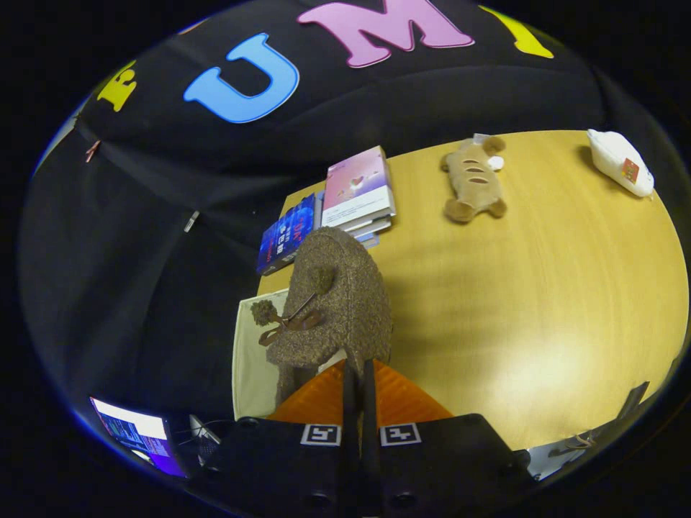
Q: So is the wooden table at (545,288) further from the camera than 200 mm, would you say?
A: yep
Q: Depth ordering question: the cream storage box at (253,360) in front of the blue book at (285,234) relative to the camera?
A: yep
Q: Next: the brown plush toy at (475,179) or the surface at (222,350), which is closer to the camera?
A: The closer one is the brown plush toy at (475,179).
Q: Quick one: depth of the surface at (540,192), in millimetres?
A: 330 mm, roughly.
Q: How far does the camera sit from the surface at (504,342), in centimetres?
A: Estimated at 27.7 cm.
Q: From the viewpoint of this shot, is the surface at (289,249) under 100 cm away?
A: yep
